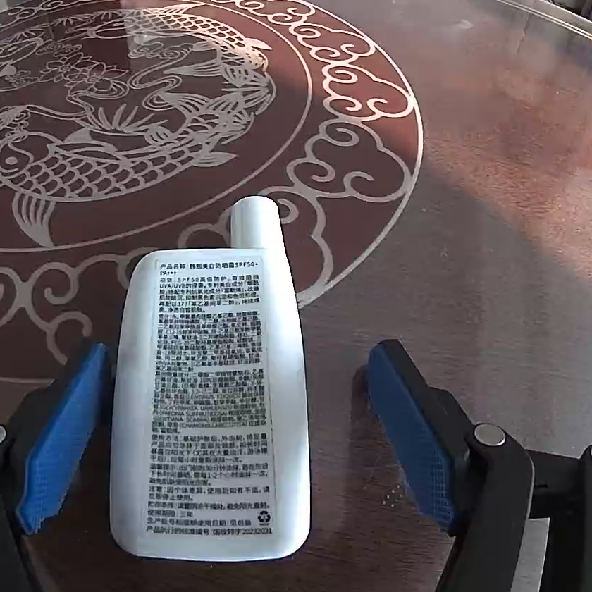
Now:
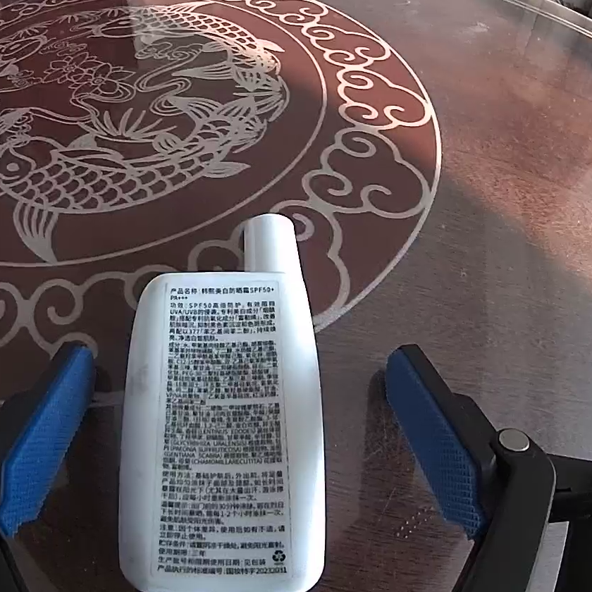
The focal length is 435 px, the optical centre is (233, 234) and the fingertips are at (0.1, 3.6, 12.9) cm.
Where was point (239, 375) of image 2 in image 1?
[225, 343]
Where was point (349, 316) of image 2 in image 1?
[332, 292]
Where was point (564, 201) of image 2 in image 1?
[546, 187]
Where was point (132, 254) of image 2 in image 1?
[125, 237]
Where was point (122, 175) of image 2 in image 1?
[115, 165]
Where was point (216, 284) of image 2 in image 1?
[203, 259]
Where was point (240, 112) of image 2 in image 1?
[228, 106]
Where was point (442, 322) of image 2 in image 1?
[424, 299]
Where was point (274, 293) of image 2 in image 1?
[258, 268]
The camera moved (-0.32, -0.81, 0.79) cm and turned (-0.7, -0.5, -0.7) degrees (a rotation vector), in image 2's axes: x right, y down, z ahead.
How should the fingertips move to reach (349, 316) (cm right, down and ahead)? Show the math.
Same point in image 1: (332, 292)
Lens distortion: small
Without the rotation = (332, 292) rotated by (0.7, 0.5, 0.7) degrees = (335, 288)
Parallax in y = 288 − 316 = -28 px
Pixels from centre = 288 − 234 = 54 px
Depth = (focal length × move down − pixels from centre × move ahead) ÷ parallax = (435 × (-0.81) − 54 × 0.79) ÷ (-28) = (-352.35 − 42.66) ÷ (-28) = -395.01 ÷ (-28) = 14.1 cm
Right of the camera = (x − centre x) × depth ÷ focal length = (349 − 233) × 14.1 ÷ 435 = 3.8 cm
Down from the camera = (y − centre y) × depth ÷ focal length = (316 − 234) × 14.1 ÷ 435 = 2.7 cm
From the fingertips = (right, down, depth) − fingertips = (3.8, 2.7, 14.1) − (0.1, 3.6, 12.9) = (3.7, -0.9, 1.2) cm
Between the fingers? maybe
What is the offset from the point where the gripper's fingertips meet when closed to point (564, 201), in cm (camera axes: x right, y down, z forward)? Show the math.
Same point in image 1: (546, 187)
Lens distortion: too large to triangulate
Depth ≈ 16.7 cm
Right of the camera ≈ 16.1 cm
Down from the camera ≈ -1.6 cm
From the fingertips = (right, down, depth) − fingertips = (16.1, -1.6, 16.7) − (0.1, 3.6, 12.9) = (16.0, -5.2, 3.8) cm
Between the fingers? no
